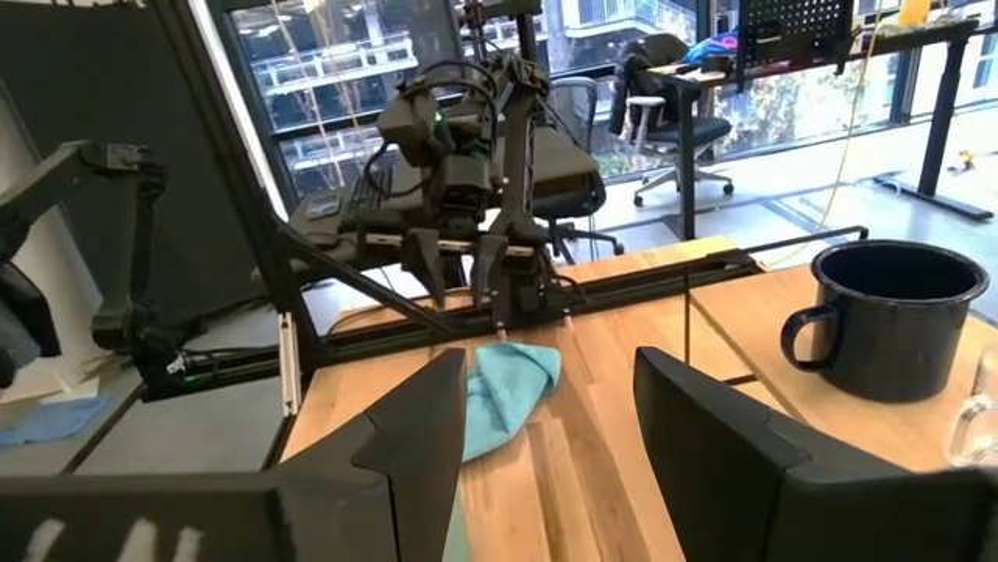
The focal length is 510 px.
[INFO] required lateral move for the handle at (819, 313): Right.
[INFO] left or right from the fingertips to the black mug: Right.
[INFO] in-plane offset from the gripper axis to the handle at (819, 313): Right by 21.7 centimetres, down by 9.6 centimetres.
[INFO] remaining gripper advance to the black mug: 27.4 centimetres.
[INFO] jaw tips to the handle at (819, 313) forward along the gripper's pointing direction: 24.2 centimetres.
